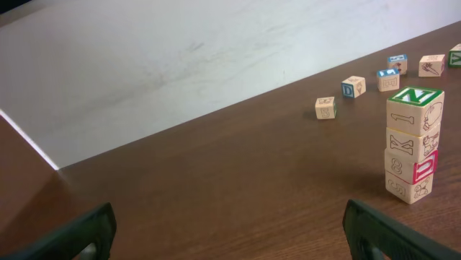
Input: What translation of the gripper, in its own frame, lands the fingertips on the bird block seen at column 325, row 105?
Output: right by 16.6 cm, down by 6.9 cm and forward by 31.8 cm
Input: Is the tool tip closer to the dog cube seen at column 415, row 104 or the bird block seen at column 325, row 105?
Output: the dog cube
